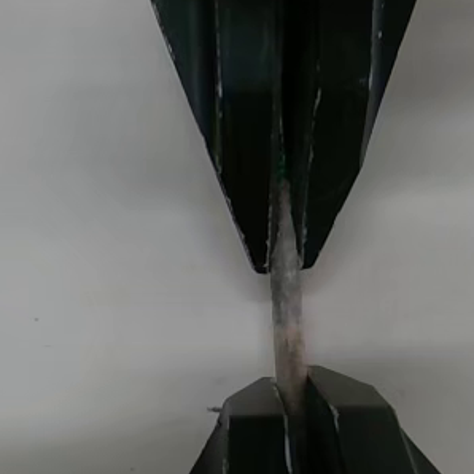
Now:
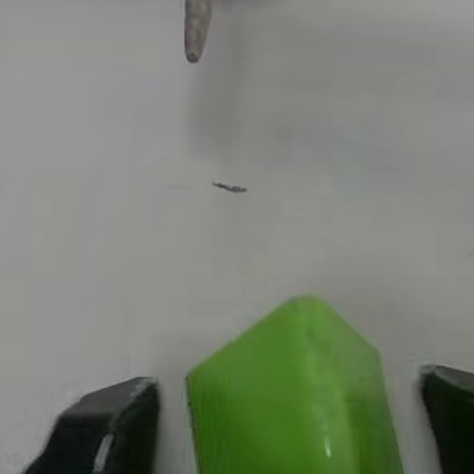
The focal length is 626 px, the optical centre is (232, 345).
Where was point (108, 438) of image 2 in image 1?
on the gripper
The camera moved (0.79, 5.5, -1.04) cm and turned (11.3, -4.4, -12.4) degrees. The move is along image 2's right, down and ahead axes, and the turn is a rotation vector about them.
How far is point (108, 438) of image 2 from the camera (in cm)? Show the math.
Match in image 1: it moves with the camera, so can't triangulate
Depth by eye ≈ 7.3 cm
